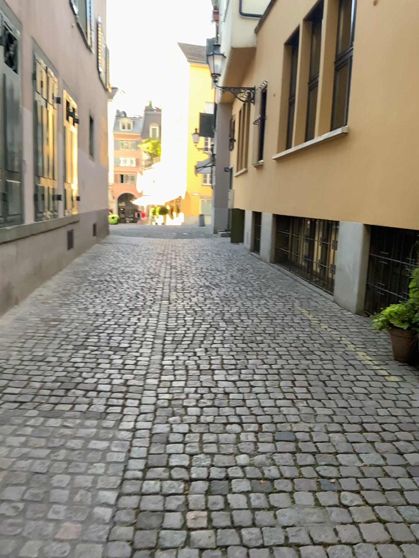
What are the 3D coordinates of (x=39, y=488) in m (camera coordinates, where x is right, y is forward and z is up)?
(-0.73, 2.03, -0.93)

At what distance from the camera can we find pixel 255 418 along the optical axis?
2732 mm

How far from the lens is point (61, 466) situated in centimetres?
219

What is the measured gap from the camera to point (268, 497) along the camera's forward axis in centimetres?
201

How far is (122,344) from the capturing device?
4043mm

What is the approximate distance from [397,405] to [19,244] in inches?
157

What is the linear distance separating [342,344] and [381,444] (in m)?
1.71

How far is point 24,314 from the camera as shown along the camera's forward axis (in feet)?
15.5

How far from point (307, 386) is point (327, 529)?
143 centimetres

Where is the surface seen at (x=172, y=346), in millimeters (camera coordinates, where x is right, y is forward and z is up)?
(-312, 4031, -636)

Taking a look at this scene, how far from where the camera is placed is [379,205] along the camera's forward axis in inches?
187

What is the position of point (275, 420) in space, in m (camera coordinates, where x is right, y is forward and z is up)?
(0.38, 2.70, -0.86)

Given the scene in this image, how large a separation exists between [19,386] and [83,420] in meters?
0.69

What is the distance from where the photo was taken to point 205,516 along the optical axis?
74.4 inches

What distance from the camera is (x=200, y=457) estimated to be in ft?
7.58

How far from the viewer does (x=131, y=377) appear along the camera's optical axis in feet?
10.9

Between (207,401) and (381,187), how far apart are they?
2989 millimetres

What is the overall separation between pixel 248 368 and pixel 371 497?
159 centimetres
